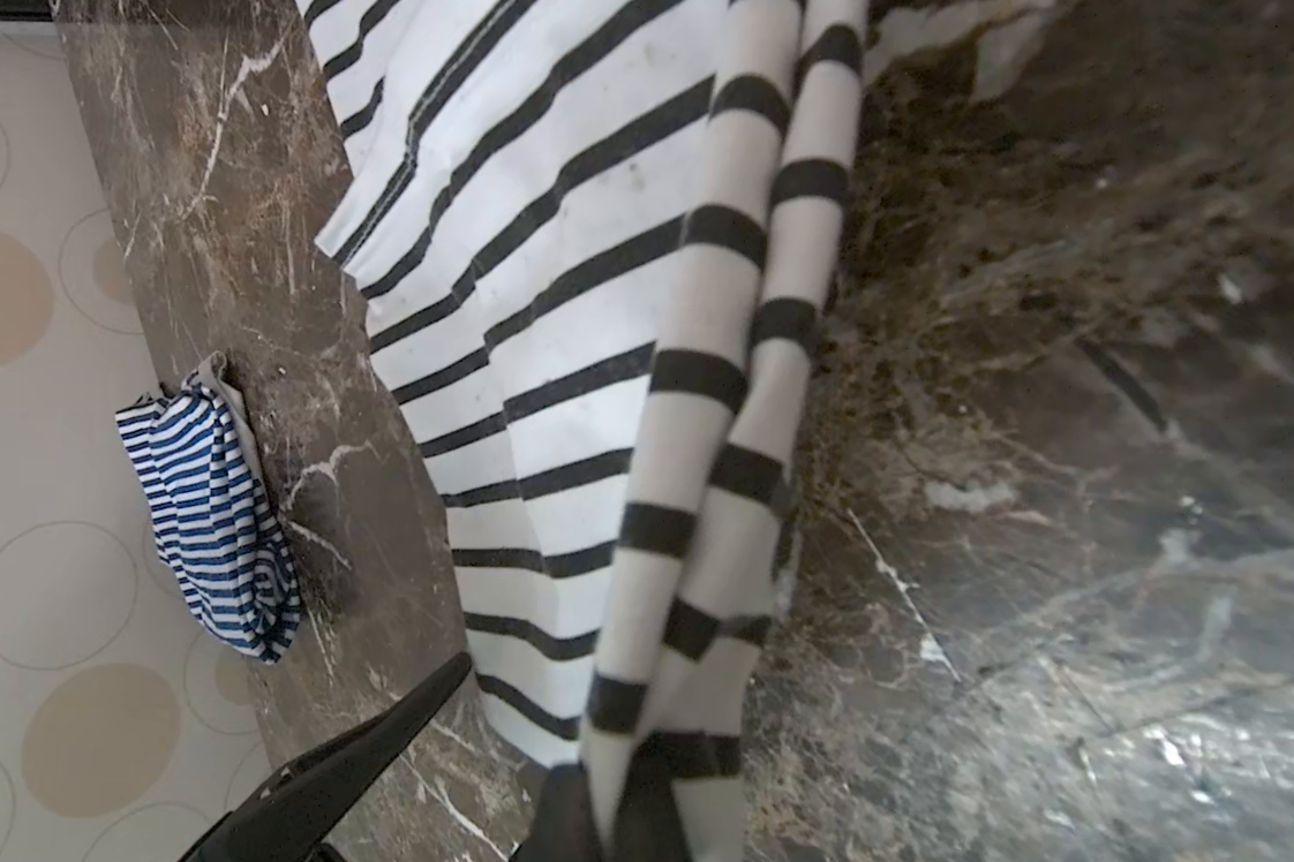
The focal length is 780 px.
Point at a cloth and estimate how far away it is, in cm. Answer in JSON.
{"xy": [190, 445], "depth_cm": 46.5}
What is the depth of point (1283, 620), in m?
0.11
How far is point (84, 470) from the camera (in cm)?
62.3
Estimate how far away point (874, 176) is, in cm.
13.7
